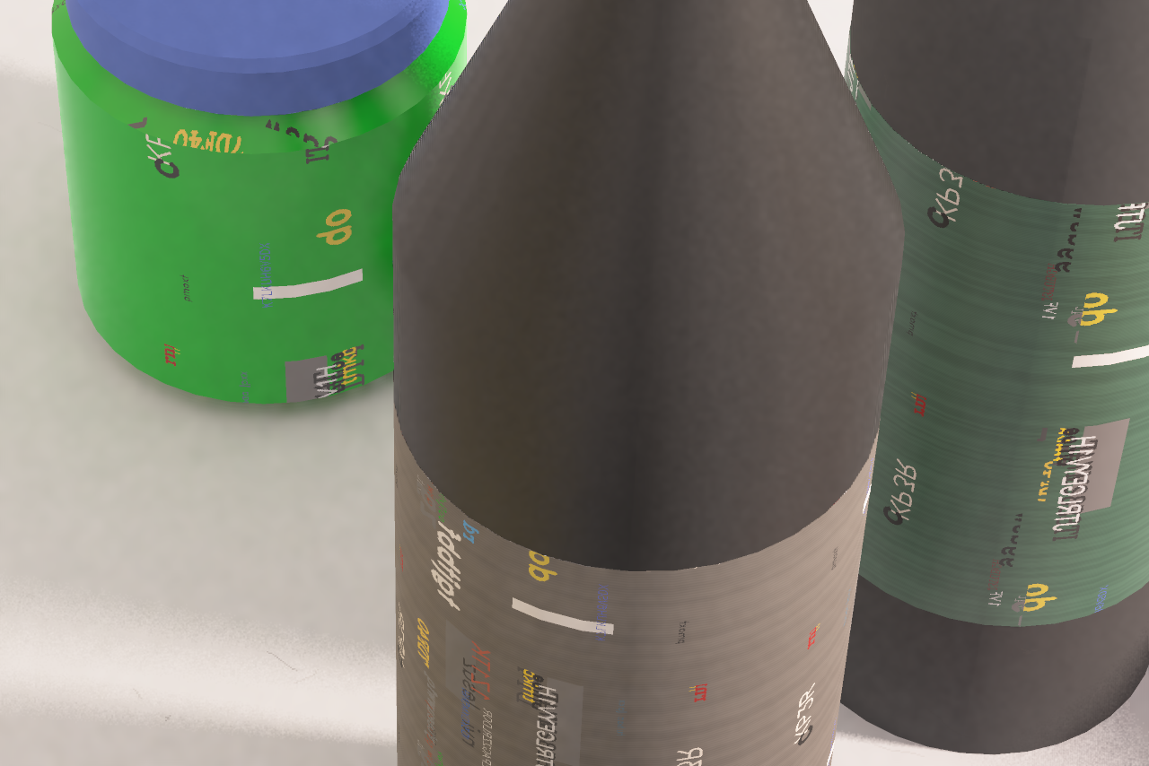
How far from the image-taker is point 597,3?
46.6 cm

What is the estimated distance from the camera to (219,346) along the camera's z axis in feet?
2.354

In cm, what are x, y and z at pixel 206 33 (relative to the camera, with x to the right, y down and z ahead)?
(-7.1, -6.8, 67.0)

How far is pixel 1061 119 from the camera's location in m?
0.557

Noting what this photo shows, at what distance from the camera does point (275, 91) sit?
0.670 metres

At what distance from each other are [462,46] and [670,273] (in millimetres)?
232

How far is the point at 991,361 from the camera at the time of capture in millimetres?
600

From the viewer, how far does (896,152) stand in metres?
0.583

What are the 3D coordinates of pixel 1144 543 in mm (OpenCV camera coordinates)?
(106, 30, 646)

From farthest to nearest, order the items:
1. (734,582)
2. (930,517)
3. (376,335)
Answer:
(376,335) → (930,517) → (734,582)

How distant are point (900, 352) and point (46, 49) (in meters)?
0.280

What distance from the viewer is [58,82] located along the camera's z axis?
70.4 cm

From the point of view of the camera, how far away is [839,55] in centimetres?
81.9

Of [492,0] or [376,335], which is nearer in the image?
[376,335]

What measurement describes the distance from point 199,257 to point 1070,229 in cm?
20.1

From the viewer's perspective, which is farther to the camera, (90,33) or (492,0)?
(492,0)

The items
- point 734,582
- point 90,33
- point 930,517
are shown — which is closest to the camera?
point 734,582

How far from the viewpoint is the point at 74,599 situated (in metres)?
0.699

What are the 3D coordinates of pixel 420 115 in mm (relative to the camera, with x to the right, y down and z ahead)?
(-31, -53, 691)

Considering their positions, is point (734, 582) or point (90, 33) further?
point (90, 33)

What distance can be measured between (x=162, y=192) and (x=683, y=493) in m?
0.219

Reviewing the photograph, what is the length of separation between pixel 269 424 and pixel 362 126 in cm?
8.2
